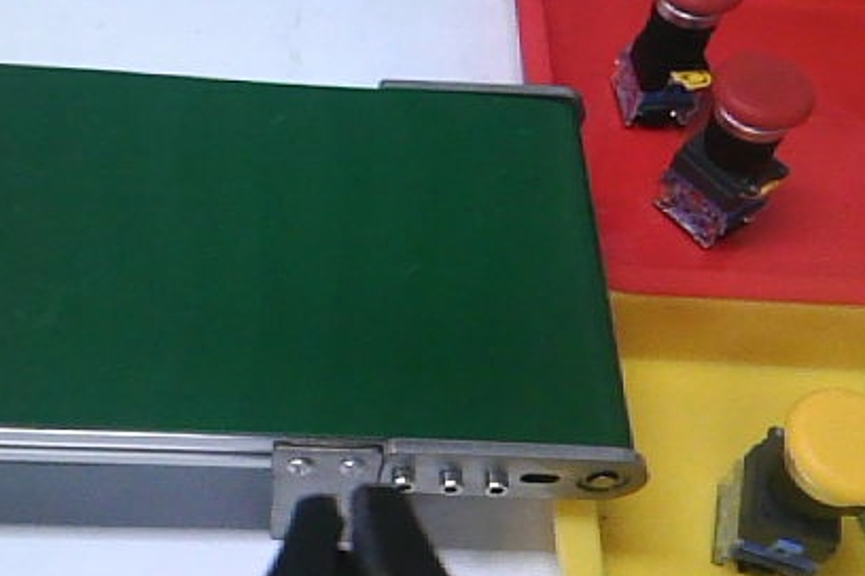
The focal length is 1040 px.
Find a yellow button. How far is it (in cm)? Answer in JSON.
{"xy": [851, 452], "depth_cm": 30.9}
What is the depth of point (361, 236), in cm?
35.4
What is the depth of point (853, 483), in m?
0.303
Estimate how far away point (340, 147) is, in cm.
37.6
